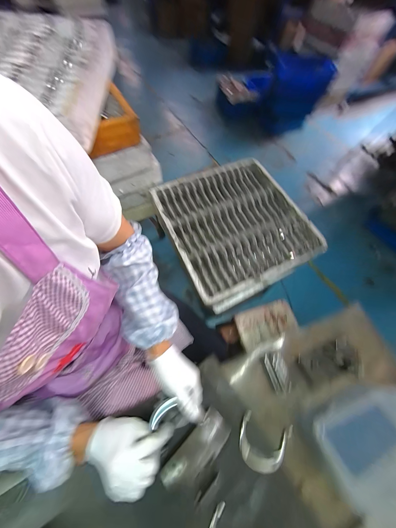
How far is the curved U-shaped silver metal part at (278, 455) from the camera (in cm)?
35.0
